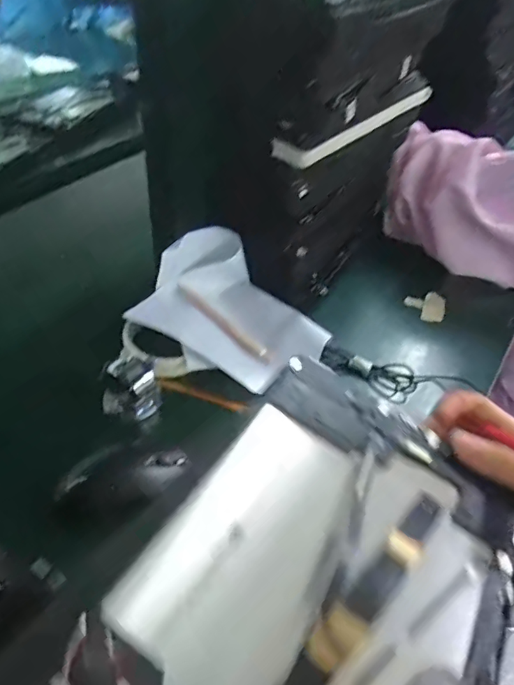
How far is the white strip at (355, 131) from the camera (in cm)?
53.2
